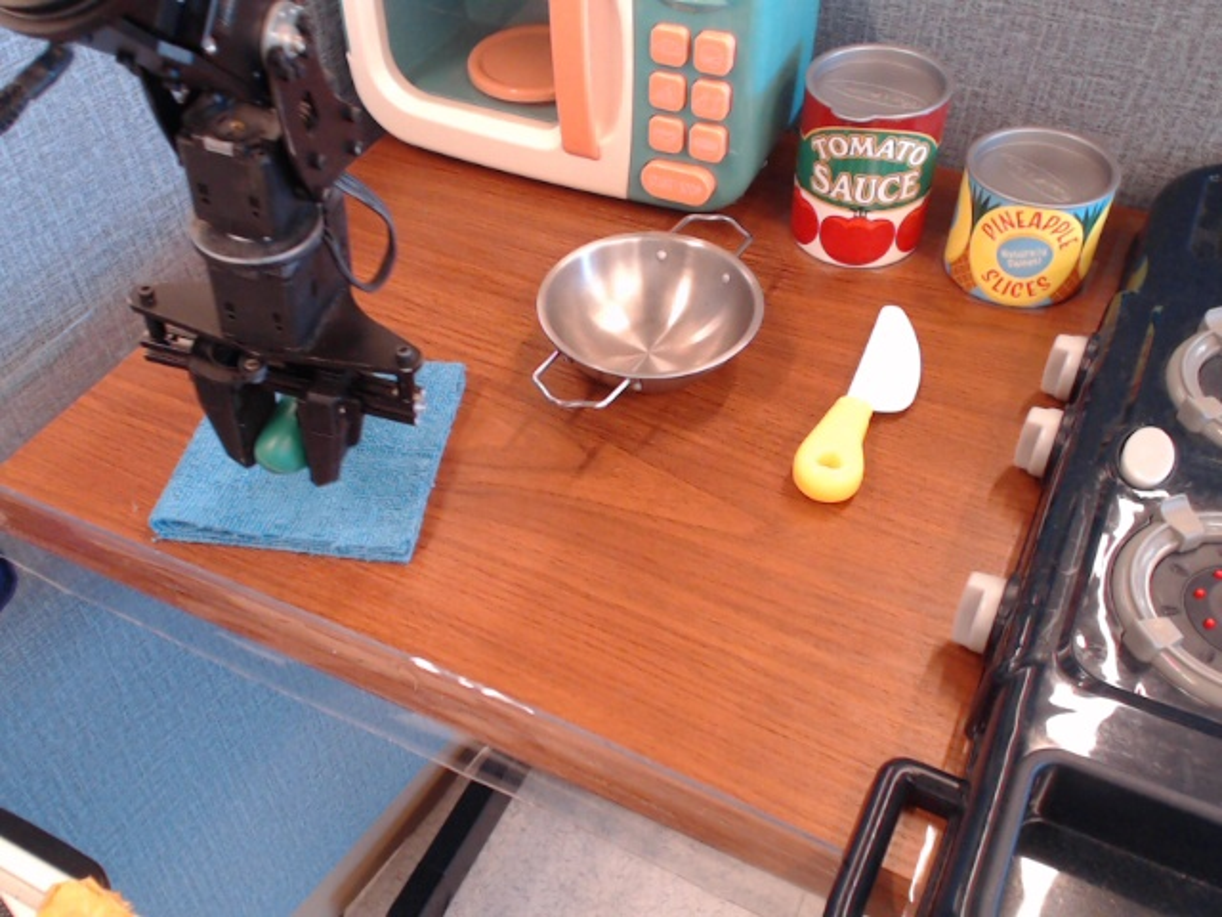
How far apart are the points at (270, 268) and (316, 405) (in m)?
0.061
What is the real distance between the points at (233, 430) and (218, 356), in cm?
3.1
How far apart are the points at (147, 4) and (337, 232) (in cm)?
13.8
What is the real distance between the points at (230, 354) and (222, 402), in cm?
1.7
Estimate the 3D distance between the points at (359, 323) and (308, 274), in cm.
3.0
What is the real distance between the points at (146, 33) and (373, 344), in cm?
14.7
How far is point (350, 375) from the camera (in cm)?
39.8
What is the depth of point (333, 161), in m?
0.349
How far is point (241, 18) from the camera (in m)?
0.282
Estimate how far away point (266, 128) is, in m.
0.335
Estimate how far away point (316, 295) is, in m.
0.386
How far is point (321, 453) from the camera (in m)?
0.417
